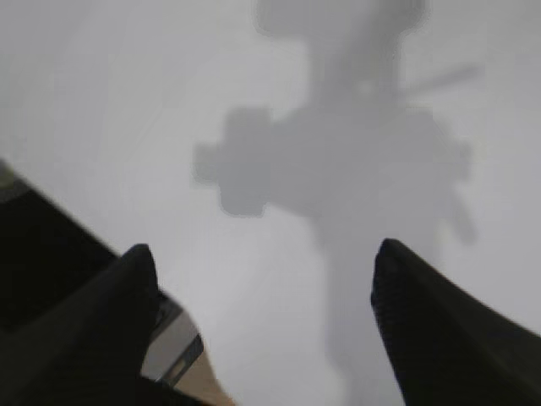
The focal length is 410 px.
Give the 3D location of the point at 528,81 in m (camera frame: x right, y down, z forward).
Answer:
(0.124, -0.051, 0.203)

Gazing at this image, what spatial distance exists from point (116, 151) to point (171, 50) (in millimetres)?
54

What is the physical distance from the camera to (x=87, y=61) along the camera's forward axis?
0.19 meters

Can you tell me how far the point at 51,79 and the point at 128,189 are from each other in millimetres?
61

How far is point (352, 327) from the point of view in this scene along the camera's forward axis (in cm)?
20.7

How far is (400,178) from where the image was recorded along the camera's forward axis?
20.3 centimetres

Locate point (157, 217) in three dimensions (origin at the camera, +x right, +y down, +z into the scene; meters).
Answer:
(-0.055, 0.015, 0.200)

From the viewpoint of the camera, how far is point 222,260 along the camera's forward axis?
203 millimetres

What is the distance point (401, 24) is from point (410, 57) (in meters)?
0.02

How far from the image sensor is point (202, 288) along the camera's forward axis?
0.668 ft

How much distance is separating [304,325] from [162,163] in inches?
4.15

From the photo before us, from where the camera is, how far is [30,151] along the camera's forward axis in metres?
0.20

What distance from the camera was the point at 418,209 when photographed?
0.669 feet

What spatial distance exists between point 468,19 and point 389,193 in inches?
3.59

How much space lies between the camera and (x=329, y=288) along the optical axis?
0.20 m

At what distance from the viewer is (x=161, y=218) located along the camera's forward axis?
200mm

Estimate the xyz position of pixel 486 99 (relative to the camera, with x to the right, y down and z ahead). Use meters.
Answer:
(0.104, -0.043, 0.202)

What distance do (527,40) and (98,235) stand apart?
0.745ft
